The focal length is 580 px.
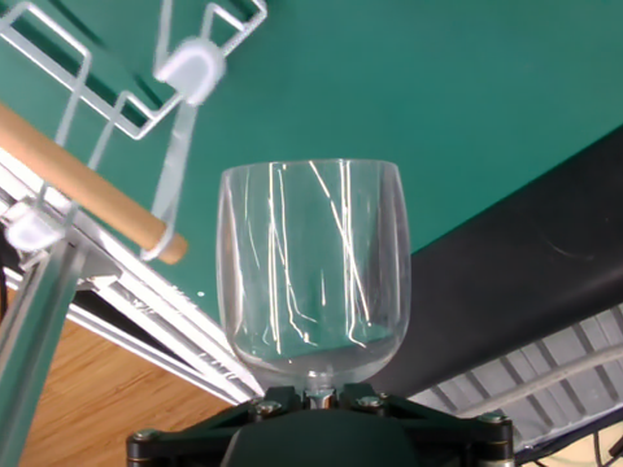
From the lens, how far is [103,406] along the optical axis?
81.59 inches

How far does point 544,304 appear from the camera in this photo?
50.0cm

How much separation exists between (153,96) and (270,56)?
0.087m

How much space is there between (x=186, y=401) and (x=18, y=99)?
1820mm

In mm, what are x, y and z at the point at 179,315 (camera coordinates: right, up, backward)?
(-123, -77, -549)

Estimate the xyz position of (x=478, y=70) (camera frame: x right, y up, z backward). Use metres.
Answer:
(0.117, 0.114, -0.411)

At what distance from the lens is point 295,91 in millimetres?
415

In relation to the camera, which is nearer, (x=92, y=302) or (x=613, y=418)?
(x=92, y=302)

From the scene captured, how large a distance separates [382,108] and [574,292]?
9.07 inches

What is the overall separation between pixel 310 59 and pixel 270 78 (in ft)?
0.102

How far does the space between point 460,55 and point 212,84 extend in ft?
0.739

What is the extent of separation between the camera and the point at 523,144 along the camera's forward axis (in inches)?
17.64

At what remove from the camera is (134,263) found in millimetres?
503

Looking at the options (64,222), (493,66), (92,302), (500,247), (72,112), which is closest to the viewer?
(64,222)

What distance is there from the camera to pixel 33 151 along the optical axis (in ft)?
0.722

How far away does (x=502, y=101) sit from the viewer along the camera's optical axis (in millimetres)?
426

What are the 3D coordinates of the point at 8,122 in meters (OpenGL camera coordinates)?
(-0.109, 0.040, -0.215)

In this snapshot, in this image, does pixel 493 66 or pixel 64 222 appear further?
pixel 493 66

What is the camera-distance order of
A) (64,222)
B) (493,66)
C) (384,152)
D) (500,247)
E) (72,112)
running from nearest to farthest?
(64,222) → (72,112) → (493,66) → (384,152) → (500,247)

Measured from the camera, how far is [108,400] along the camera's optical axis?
2.052 metres

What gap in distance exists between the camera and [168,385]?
6.623 feet

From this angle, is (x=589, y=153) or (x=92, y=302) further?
(x=92, y=302)

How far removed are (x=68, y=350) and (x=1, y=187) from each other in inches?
62.61
